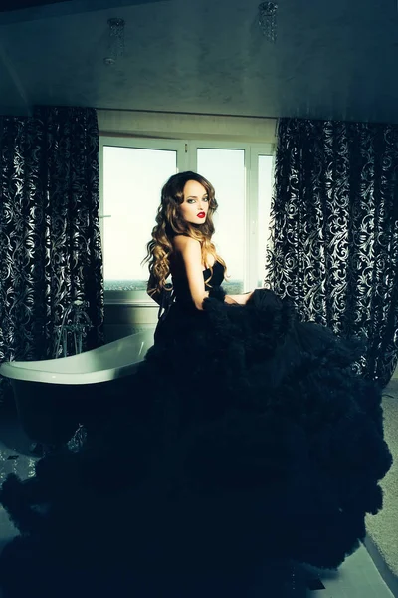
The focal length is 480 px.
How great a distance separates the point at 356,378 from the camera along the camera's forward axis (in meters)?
1.59

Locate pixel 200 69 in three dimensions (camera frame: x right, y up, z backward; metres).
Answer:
(0.01, 1.39, -2.89)

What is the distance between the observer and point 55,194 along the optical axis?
136 inches

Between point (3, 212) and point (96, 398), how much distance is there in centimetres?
194

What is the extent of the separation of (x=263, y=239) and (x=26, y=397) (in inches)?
96.4

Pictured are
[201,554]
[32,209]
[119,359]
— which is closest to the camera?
[201,554]

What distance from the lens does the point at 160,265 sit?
206 centimetres

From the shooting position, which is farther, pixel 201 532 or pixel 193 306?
pixel 193 306

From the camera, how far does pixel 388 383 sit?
13.0 feet

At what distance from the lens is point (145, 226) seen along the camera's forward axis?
3822 mm

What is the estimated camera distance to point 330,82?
3.05 metres

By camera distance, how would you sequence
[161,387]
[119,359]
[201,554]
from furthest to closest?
[119,359] > [161,387] > [201,554]

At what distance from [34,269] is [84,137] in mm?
1026

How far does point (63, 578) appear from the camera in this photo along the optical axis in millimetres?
1415

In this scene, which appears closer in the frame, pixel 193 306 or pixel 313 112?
pixel 193 306

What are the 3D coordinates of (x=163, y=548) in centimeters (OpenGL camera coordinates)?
(-11, -80, -152)

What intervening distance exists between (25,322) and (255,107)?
2297mm

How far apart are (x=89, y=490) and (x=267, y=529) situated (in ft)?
2.16

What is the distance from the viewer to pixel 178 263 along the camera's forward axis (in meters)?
1.93

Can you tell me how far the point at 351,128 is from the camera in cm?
372

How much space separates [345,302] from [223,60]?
6.59ft

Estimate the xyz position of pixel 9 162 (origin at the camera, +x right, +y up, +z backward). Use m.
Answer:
(-1.36, 0.97, -3.42)

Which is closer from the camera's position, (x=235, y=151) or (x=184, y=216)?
(x=184, y=216)
